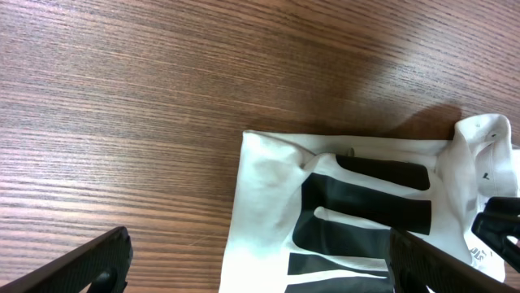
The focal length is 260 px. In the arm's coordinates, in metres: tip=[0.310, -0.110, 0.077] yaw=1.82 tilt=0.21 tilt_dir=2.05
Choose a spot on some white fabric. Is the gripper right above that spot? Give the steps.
White fabric: pixel (280, 157)
Where the gripper would land: (231, 144)
Error right in the image: about 0.028 m
Error up in the image: about -0.001 m
Image right, in the arm's axes = (cos(yaw), sin(yaw)) = (cos(1.82), sin(1.82)) = (-0.247, 0.969)
Image up, in the arm's axes = (-sin(yaw), cos(yaw)) = (-0.969, -0.247)
Move = error right * image right + error up * image up = 0.028 * (-0.247, 0.969) + (-0.001) * (-0.969, -0.247) = (-0.006, 0.027) m
Goal = tip + move = (0.310, -0.110) + (-0.006, 0.027) = (0.304, -0.083) m
Length of the move = sqrt((-0.006)^2 + 0.027^2) = 0.028 m
Lined up (within 0.02 m)? 0.028 >= 0.02, so no
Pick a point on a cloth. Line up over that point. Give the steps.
Cloth: pixel (331, 188)
Where the gripper would land: (231, 144)
Error right in the image: about 0.058 m
Error up in the image: about -0.020 m
Image right, in the arm's axes = (cos(yaw), sin(yaw)) = (cos(1.82), sin(1.82)) = (-0.247, 0.969)
Image up, in the arm's axes = (-sin(yaw), cos(yaw)) = (-0.969, -0.247)
Move = error right * image right + error up * image up = 0.058 * (-0.247, 0.969) + (-0.020) * (-0.969, -0.247) = (0.005, 0.061) m
Goal = tip + move = (0.310, -0.110) + (0.005, 0.061) = (0.315, -0.049) m
Length of the move = sqrt(0.005^2 + 0.061^2) = 0.061 m
Lined up before moving (within 0.02 m)? 0.061 >= 0.02, so no
